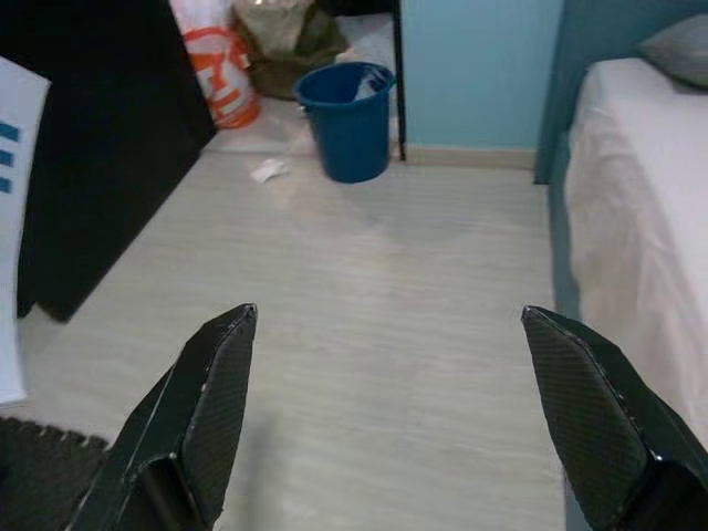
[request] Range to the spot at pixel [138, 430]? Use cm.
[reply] 7.0
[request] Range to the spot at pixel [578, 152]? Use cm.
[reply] 89.9
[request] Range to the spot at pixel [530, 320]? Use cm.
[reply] 10.7
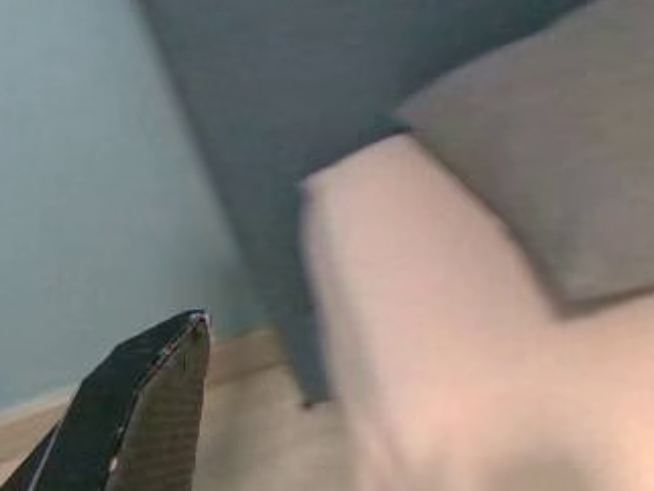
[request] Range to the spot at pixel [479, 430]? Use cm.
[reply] 44.3
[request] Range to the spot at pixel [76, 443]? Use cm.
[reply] 8.2
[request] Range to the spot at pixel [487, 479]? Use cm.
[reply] 42.1
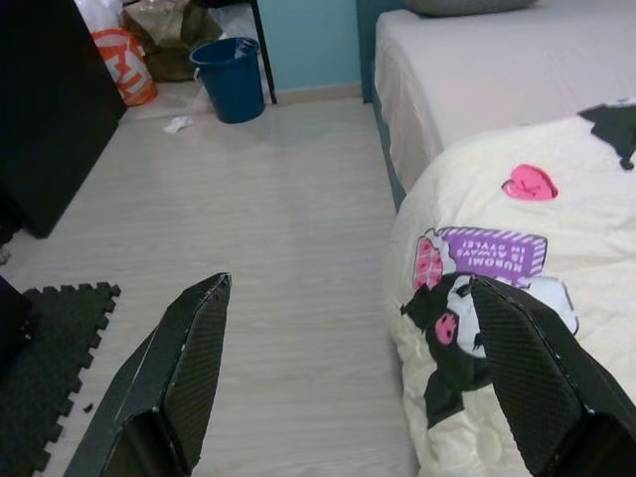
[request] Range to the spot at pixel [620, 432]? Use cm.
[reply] 6.5
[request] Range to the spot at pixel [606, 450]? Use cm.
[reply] 6.6
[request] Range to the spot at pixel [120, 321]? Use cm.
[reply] 104.3
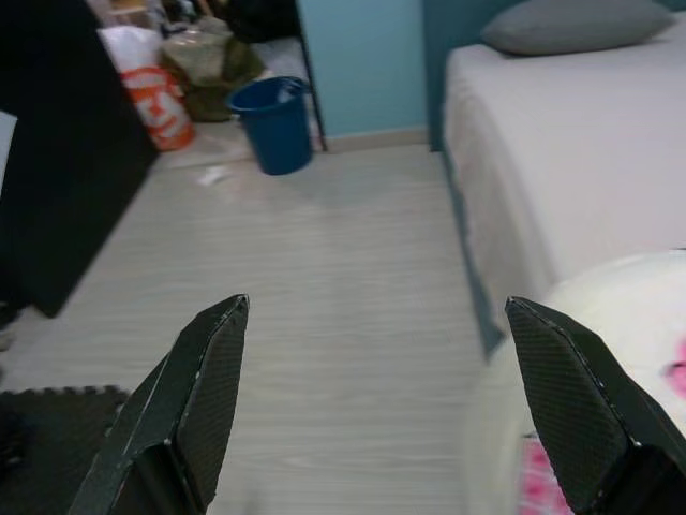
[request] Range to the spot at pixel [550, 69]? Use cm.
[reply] 94.4
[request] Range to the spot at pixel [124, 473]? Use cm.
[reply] 6.1
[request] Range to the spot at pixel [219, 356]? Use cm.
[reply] 8.6
